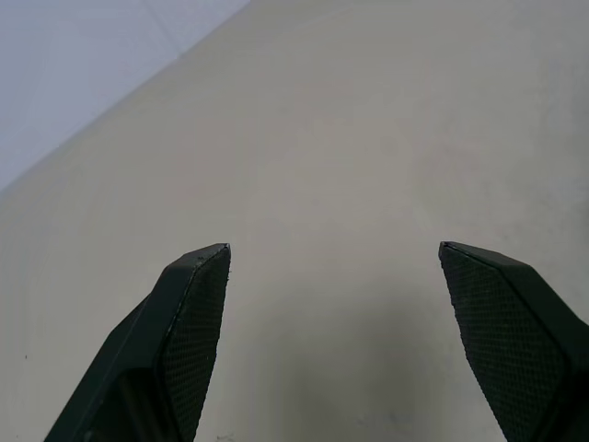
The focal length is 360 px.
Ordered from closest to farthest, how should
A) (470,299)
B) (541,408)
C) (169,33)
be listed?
(541,408)
(470,299)
(169,33)

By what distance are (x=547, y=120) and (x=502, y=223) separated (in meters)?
0.074

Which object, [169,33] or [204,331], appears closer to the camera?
[204,331]

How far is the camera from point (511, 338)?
70 mm

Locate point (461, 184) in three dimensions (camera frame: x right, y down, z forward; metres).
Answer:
(0.090, -0.020, 0.194)

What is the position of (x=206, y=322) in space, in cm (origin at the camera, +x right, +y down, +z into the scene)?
(-1.9, 2.2, 8.0)

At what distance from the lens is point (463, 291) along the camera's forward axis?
9.0cm

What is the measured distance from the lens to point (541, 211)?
0.168m

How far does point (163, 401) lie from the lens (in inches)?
2.38

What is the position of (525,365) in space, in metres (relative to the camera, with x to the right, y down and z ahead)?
(0.043, 0.026, 0.066)

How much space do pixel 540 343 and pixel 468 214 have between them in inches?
5.09

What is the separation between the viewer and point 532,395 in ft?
0.211

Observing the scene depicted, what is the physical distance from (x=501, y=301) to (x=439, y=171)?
14.6 centimetres

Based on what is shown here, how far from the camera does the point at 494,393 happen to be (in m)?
0.076

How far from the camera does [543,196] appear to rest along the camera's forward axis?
172 mm

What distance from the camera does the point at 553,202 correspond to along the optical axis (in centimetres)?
16.9

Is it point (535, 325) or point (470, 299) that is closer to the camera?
point (535, 325)

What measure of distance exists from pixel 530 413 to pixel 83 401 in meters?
0.076

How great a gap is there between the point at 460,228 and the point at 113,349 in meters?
0.161

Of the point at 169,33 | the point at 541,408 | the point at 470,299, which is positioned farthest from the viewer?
the point at 169,33

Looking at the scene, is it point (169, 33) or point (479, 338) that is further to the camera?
point (169, 33)

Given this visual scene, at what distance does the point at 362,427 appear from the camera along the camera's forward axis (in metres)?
0.127
